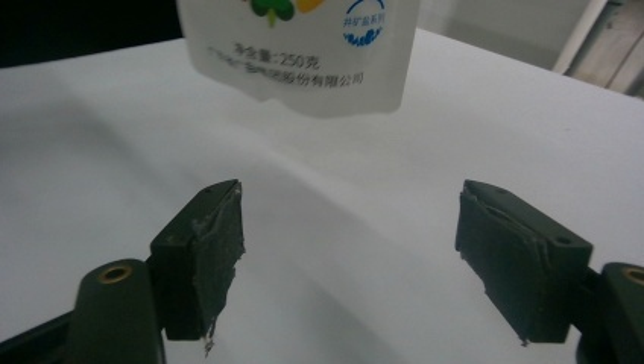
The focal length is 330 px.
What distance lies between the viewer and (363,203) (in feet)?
0.636

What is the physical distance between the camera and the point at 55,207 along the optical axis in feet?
0.576

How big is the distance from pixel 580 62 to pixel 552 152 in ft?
7.872

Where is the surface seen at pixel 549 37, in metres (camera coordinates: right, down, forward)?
(0.965, -0.614, 1.389)

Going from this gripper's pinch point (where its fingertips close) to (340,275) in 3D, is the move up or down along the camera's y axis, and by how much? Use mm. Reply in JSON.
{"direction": "down", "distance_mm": 38}

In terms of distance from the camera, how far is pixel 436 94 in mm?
304

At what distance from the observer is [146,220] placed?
0.569 ft

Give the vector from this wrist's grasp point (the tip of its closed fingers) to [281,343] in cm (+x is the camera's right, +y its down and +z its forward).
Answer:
(-2.5, 5.9, 2.0)

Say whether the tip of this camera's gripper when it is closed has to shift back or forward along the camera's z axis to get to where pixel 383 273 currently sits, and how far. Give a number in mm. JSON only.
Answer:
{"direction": "forward", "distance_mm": 48}

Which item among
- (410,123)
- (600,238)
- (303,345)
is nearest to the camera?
(303,345)

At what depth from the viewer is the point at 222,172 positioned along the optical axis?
0.677ft

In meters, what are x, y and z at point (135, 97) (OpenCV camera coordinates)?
(-0.150, -0.068, 0.265)

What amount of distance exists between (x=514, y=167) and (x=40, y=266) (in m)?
0.280

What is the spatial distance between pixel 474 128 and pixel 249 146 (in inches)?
7.01

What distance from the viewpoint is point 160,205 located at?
18.2cm

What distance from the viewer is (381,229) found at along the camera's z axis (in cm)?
18.1

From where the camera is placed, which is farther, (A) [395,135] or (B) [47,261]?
(A) [395,135]

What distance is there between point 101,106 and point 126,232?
0.453 feet

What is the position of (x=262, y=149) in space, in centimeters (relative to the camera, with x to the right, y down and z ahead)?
(-4.0, -2.2, 22.6)

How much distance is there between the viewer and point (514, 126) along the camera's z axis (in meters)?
0.271

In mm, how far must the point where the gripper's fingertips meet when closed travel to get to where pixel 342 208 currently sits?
78

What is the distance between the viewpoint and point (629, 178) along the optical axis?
0.229 metres

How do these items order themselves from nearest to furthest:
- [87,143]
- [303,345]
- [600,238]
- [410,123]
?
[303,345], [600,238], [87,143], [410,123]

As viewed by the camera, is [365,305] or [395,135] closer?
[365,305]

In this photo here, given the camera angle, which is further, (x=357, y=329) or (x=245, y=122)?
(x=245, y=122)

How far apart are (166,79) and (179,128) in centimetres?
8.2

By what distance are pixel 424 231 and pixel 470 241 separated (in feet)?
0.307
